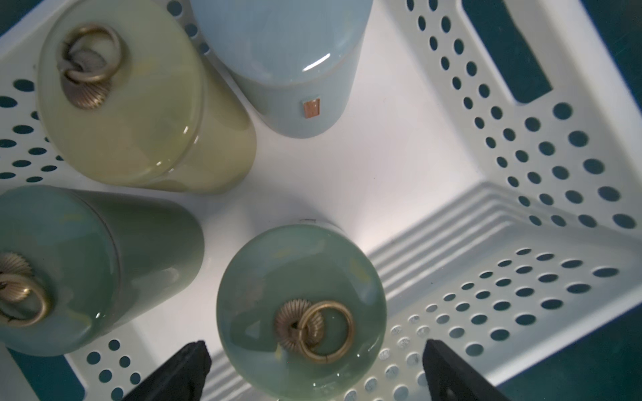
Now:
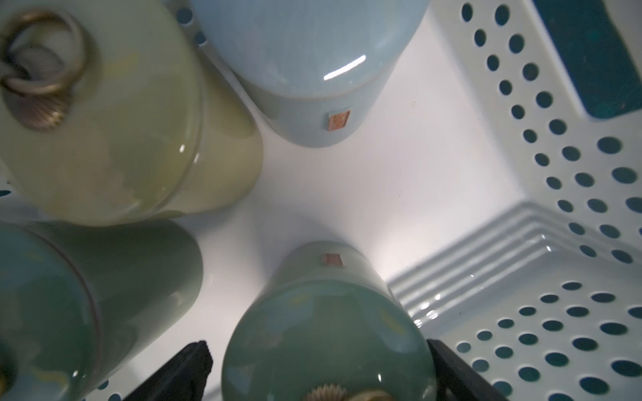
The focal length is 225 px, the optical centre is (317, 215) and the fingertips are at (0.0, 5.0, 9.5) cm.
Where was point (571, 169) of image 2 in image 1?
[511, 148]
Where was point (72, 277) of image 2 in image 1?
[104, 233]
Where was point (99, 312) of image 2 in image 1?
[121, 265]
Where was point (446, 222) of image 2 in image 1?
[417, 201]
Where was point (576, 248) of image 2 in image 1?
[526, 219]
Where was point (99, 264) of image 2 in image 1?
[120, 229]
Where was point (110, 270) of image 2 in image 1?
[128, 235]
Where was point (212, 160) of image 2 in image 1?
[211, 144]
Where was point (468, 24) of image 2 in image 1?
[424, 32]
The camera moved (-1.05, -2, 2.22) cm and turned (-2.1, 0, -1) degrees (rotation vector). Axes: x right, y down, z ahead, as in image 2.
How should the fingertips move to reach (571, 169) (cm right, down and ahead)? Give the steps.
Same point in image 1: (511, 148)
Lens distortion: small
Without the rotation = (511, 148) rotated by (2.1, 0, 1) degrees = (514, 142)
Disparity in x = 514 − 571 = -57 px
Pixels from centre = 514 − 317 = 197 px
Depth = (focal length × move right − pixels from centre × move ahead) ÷ disparity = (225 × (-1.05) − 197 × 2.22) ÷ (-57) = (-236.25 − 437.34) ÷ (-57) = -673.59 ÷ (-57) = 11.8 cm
Right of the camera = (x − centre x) × depth ÷ focal length = (571 − 317) × 11.8 ÷ 225 = 13.3 cm
Down from the camera = (y − centre y) × depth ÷ focal length = (169 − 215) × 11.8 ÷ 225 = -2.4 cm
From the fingertips = (right, down, depth) − fingertips = (13.3, -2.4, 11.8) − (0.0, 5.0, 9.5) = (13.3, -7.4, 2.3) cm
Between the fingers? no
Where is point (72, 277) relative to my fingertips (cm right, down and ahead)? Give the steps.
Same point in image 1: (104, 233)
Lens distortion: small
Without the rotation = (104, 233) rotated by (2.1, 0, 1) degrees = (104, 221)
Disparity in y = 221 − 277 = -56 px
Pixels from centre = 221 − 215 = 6 px
Depth = (focal length × move down − pixels from centre × move ahead) ÷ disparity = (225 × (-2) − 6 × 2.22) ÷ (-56) = (-450 − 13.32) ÷ (-56) = -463.32 ÷ (-56) = 8.3 cm
Right of the camera ≈ -9.1 cm
Down from the camera ≈ 2.1 cm
From the fingertips = (right, down, depth) − fingertips = (-9.1, 2.1, 8.3) − (0.0, 5.0, 9.5) = (-9.1, -2.9, -1.2) cm
Between the fingers? no
